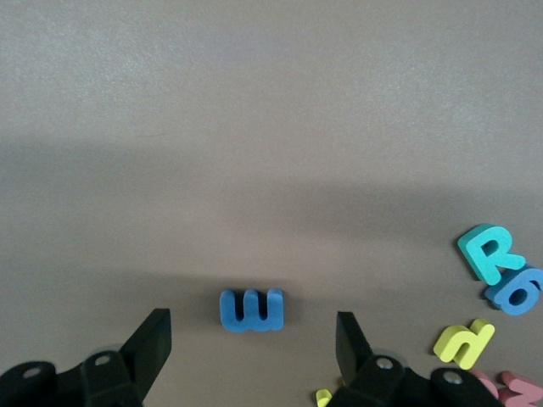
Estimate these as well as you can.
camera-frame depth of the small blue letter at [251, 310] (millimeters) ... 190
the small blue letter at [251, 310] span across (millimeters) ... 25
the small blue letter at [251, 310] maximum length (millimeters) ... 37
